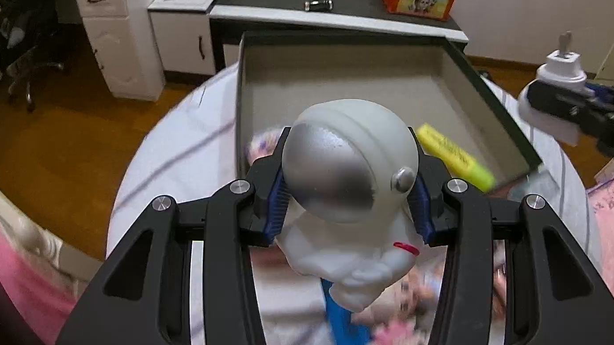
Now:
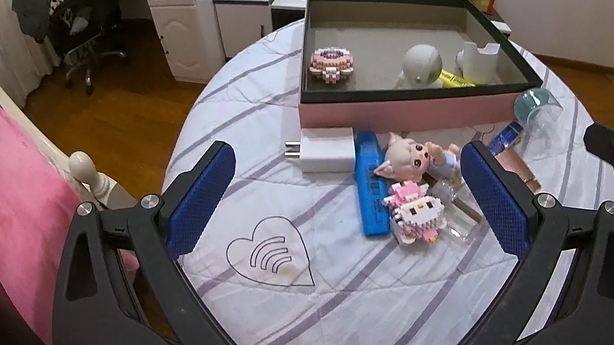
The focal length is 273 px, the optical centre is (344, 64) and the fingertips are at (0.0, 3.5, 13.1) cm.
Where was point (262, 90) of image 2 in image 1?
[189, 193]
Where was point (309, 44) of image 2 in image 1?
[244, 117]
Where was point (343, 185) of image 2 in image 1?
[313, 325]
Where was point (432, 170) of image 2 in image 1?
[419, 306]
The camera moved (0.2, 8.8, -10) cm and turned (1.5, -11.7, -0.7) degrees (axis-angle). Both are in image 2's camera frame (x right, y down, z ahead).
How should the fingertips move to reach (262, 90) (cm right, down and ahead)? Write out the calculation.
Match in image 1: (189, 193)
Lens distortion: too large to triangulate
Depth ≈ 31.3 cm
Right of the camera ≈ -9.8 cm
Down from the camera ≈ 3.1 cm
Offset = (right, down, depth) - fingertips = (-9.8, 3.1, 31.3) - (0.0, 3.5, 13.1) = (-9.8, -0.4, 18.2) cm
Is that point where the fingertips would close? no
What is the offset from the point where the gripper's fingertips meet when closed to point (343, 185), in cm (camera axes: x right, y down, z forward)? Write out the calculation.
Match in image 1: (313, 325)
Lens distortion: too large to triangulate
Depth ≈ 22.4 cm
Right of the camera ≈ -0.1 cm
Down from the camera ≈ 10.7 cm
Offset = (right, down, depth) - fingertips = (-0.1, 10.7, 22.4) - (0.0, 3.5, 13.1) = (-0.1, 7.2, 9.3) cm
Is that point where the fingertips would close? no
